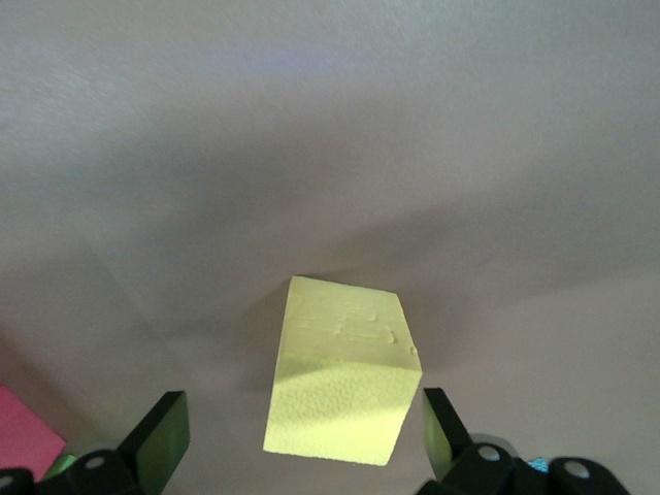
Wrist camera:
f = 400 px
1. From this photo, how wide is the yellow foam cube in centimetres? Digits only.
5.8
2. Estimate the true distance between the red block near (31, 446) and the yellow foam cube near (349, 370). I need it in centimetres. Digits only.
23.4
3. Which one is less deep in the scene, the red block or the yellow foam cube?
yellow foam cube
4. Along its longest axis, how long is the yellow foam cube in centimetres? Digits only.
8.3
